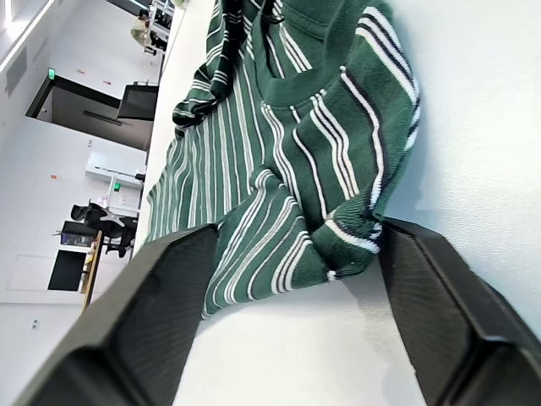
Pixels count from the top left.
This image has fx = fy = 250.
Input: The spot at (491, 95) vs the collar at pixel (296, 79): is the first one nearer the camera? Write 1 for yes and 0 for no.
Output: 1
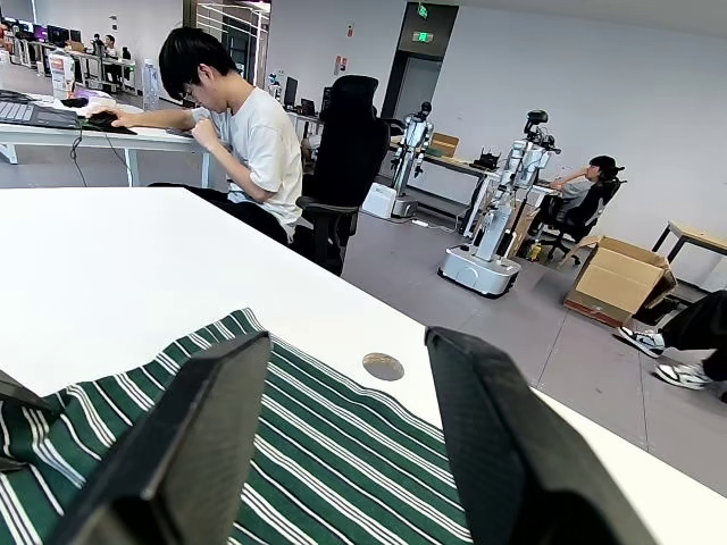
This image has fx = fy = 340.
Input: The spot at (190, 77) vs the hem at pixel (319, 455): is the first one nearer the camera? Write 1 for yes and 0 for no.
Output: 0
